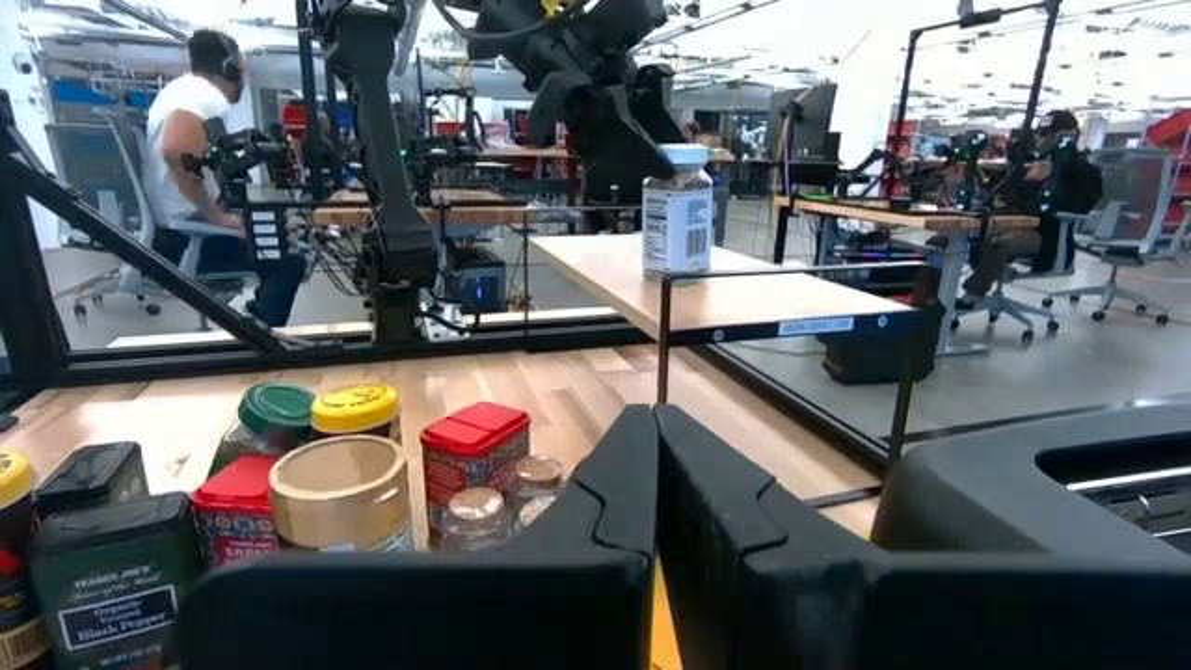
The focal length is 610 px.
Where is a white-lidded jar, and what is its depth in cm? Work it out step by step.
Location: (676, 198)
Edge pixels: (678, 144), (678, 270)
Span in the image = 270 - 144 = 126 px
True span ≈ 9.9 cm
Depth = focal length × true span / span in the image = 610 × 9.9 / 126 = 47.9 cm
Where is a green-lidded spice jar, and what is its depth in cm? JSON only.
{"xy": [114, 555], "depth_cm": 28.0}
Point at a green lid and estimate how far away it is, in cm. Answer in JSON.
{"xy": [274, 402], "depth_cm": 35.2}
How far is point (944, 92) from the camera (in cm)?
351.8
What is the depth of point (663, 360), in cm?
37.4
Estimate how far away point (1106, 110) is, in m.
3.653
